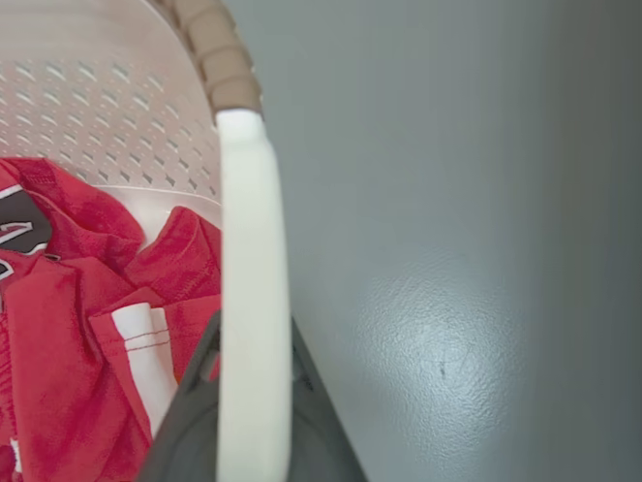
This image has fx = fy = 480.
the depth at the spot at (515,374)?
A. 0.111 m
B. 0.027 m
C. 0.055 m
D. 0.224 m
D
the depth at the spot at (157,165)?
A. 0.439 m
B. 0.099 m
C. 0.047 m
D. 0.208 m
D
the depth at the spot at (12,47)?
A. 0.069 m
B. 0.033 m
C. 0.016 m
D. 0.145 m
D
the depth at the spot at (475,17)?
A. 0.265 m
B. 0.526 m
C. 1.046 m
A
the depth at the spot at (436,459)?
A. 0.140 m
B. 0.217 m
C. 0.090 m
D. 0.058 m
B
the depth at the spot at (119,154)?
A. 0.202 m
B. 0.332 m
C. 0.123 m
A
